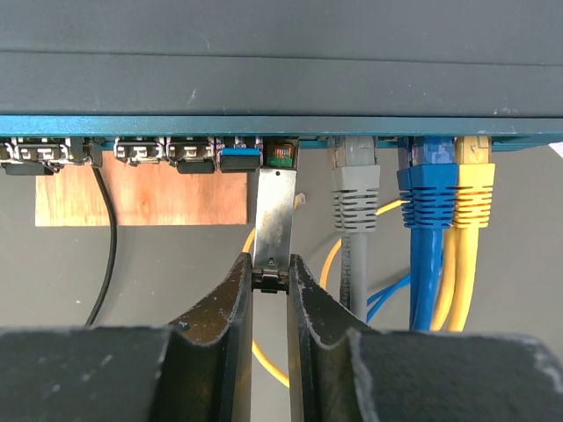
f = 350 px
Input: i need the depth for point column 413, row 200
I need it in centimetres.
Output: 12.2 centimeters.
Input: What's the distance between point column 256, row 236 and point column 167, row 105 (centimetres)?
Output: 5.7 centimeters.
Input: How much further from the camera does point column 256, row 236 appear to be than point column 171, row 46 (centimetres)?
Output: 3.8 centimeters.
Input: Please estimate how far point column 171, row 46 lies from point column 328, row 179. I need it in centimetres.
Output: 31.6 centimeters.
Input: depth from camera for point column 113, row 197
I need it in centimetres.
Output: 36.5 centimeters.
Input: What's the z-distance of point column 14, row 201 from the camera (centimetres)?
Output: 36.6 centimeters.
